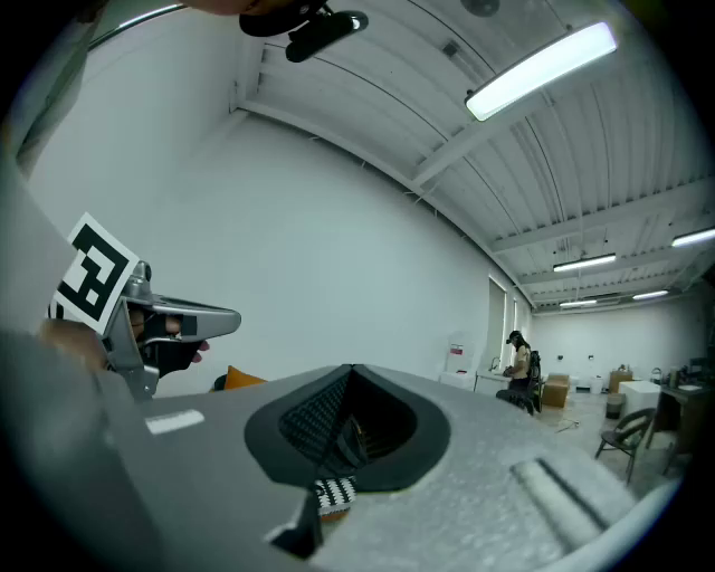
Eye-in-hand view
distance from camera to point [491, 334]:
7.7 ft.
distance from camera to point [334, 343]:
3.8 ft.
distance from camera to point [335, 324]:
3.9 ft.
distance from camera to point [366, 135]:
4.3 ft.
